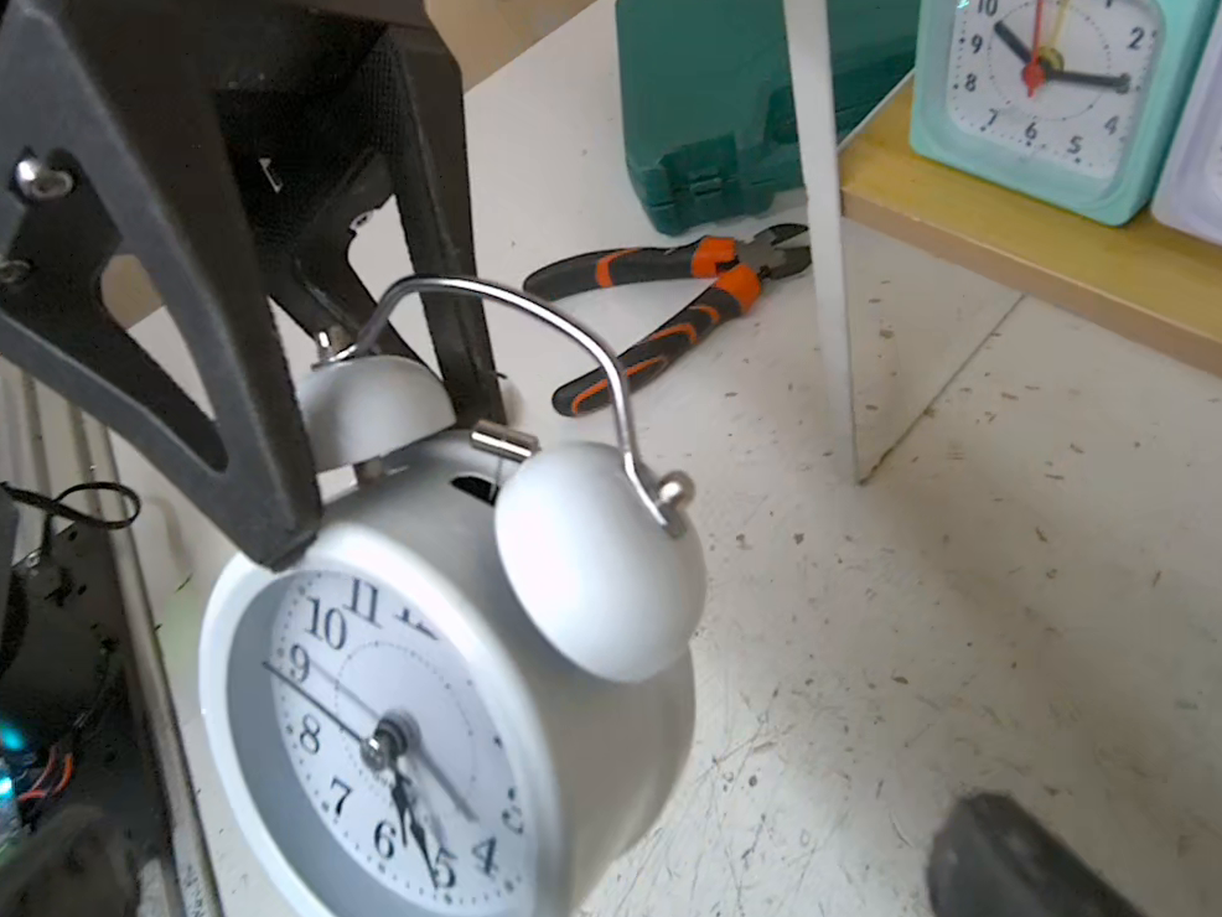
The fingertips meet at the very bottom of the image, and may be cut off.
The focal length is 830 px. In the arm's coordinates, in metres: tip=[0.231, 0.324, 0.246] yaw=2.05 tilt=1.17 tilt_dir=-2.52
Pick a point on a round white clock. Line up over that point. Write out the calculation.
Round white clock: pixel (444, 776)
Where the gripper would land: (571, 897)
Offset right in the picture ≈ -0.020 m
Offset up in the picture ≈ 0.016 m
Picture right, in the arm's axes = (cos(yaw), sin(yaw)) = (cos(2.05), sin(2.05)) = (-0.461, 0.887)
Picture up, in the arm's axes = (-sin(yaw), cos(yaw)) = (-0.887, -0.461)
Move = offset right × picture right + offset up × picture up = -0.020 × (-0.461, 0.887) + 0.016 × (-0.887, -0.461) = (-0.005, -0.025) m
Goal = tip + move = (0.231, 0.324) + (-0.005, -0.025) = (0.226, 0.299) m
Length of the move = √((-0.005)² + (-0.025)²) = 0.025 m
Lined up to begin with (within 0.02 m)? 0.025 ≥ 0.02, so no
